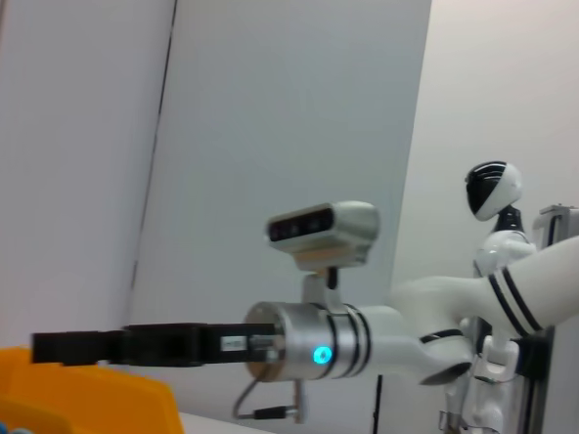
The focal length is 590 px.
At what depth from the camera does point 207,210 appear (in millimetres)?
933

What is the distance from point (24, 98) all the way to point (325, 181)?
0.43 m

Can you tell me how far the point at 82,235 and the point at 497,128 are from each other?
230.7cm

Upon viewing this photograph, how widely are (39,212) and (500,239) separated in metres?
1.66

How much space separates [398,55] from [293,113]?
17.5cm

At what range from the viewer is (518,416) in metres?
1.98

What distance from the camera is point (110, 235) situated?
85.4cm

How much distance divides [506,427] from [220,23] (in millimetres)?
1581

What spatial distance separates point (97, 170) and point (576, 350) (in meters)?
1.71

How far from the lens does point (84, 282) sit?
0.80 m

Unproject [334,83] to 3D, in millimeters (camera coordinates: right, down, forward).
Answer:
(67, -201, 903)

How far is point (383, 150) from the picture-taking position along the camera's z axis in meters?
0.88

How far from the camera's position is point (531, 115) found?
2677 mm

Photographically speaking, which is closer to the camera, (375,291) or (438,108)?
(375,291)

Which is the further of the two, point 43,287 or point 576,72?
point 576,72

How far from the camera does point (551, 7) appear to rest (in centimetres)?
268.4

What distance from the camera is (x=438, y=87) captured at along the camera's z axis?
275.8cm

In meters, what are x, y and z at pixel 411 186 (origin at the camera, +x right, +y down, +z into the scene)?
(0.562, -0.142, 2.768)

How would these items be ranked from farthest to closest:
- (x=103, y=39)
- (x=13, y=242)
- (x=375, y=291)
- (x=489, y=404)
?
1. (x=489, y=404)
2. (x=375, y=291)
3. (x=103, y=39)
4. (x=13, y=242)

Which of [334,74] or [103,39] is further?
[334,74]

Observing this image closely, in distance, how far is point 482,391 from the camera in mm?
1860

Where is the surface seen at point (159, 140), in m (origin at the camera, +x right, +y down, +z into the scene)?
(-0.208, -0.123, 0.956)

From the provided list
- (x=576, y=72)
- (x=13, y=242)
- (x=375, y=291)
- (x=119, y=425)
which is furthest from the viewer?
(x=576, y=72)
